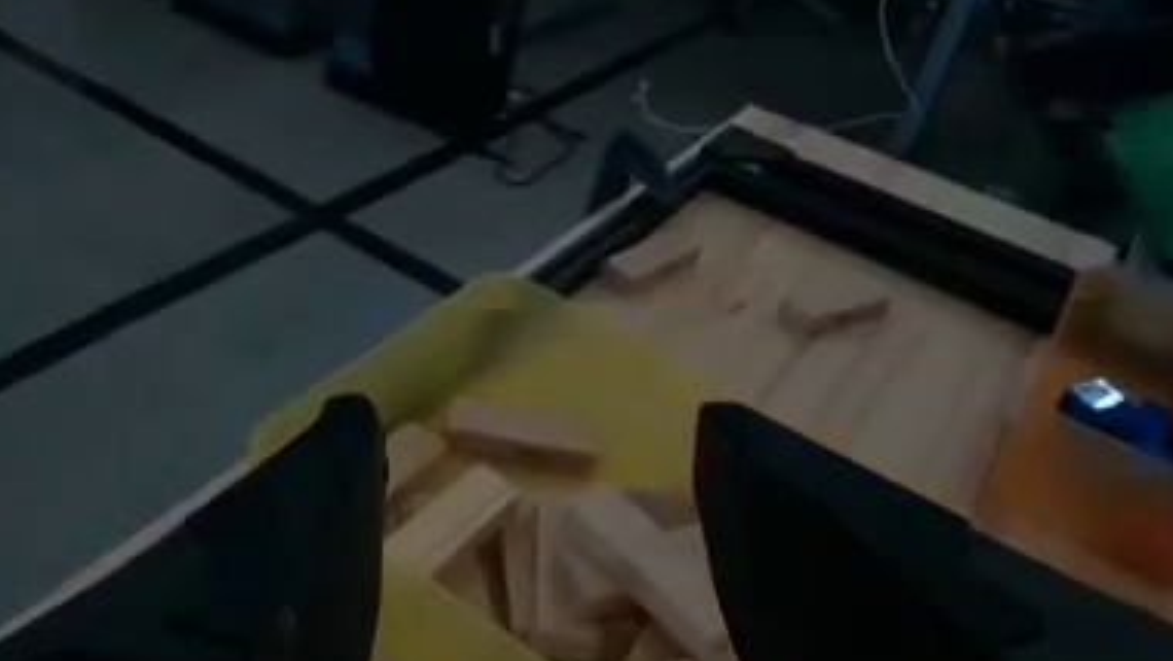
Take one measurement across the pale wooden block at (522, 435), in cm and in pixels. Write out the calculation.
Actual size ≈ 7.6 cm
Edge pixels: (445, 421), (597, 450)
Apparent size = sqrt((597 - 445)^2 + (450 - 421)^2) = 155 px
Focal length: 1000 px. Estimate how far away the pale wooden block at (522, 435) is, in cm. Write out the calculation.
Distance = focal length * actual size / apparent size = 1000 * 7.6 / 155 = 49.0 cm
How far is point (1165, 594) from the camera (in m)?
0.48
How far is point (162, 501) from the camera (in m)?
1.52
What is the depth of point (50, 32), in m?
2.84
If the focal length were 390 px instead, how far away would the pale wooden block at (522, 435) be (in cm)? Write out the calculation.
Distance = focal length * actual size / apparent size = 390 * 7.6 / 155 = 19.1 cm
